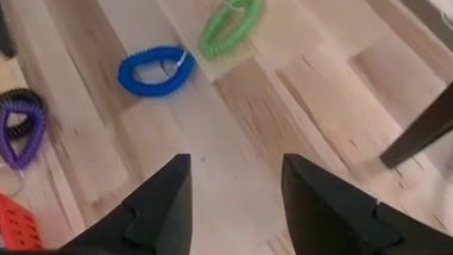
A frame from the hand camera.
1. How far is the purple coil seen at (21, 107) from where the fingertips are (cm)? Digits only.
24.8
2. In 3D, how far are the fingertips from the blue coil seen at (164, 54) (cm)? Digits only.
21.1
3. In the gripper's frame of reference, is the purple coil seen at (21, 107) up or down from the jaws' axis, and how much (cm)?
down 5.5
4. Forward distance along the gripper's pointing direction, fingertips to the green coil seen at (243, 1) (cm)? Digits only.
22.9
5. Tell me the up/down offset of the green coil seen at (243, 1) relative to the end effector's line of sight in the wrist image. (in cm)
up 2.1
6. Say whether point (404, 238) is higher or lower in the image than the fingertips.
lower
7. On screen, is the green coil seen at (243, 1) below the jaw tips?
no
